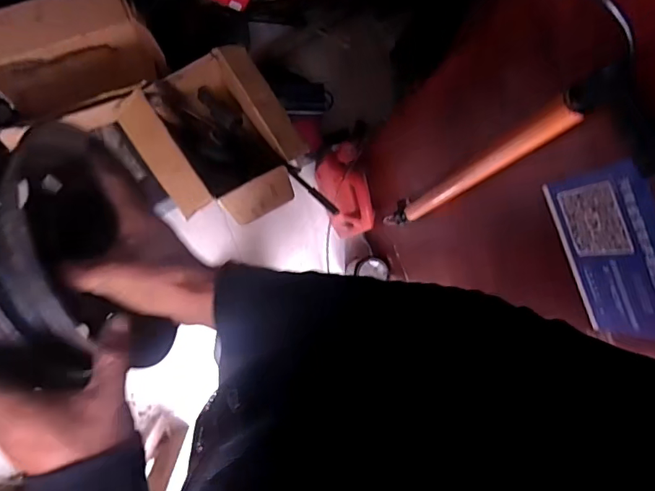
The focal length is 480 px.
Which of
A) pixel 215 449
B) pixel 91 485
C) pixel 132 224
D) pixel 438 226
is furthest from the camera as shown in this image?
pixel 438 226

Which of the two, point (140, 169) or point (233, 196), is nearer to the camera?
point (233, 196)

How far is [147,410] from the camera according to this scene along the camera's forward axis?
4.597ft

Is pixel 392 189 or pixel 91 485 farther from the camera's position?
pixel 392 189

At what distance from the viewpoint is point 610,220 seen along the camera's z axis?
53.9cm

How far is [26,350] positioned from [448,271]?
864 mm

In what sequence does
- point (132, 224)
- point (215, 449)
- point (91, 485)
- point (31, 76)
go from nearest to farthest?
point (91, 485), point (132, 224), point (215, 449), point (31, 76)

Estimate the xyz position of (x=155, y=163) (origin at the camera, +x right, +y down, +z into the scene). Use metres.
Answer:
(-0.417, -0.198, 1.158)

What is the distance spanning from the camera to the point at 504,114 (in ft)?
2.09

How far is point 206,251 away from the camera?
144.2cm

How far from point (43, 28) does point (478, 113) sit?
0.94m

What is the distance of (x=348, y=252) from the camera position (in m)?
1.53

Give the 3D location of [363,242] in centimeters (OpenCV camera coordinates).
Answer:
(11.4, -1.0, 153.6)

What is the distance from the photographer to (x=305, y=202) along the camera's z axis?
4.852 feet

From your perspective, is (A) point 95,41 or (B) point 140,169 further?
(B) point 140,169

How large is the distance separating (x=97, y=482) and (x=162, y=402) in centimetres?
124.0

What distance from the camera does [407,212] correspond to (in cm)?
100.8

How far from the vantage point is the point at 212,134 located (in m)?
1.23

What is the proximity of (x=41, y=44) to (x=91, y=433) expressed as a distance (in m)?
1.04

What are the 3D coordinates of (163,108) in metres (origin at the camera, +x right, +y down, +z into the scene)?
(-0.376, -0.314, 1.096)

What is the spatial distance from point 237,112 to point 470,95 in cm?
74.7

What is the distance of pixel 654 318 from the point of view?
1.734 ft
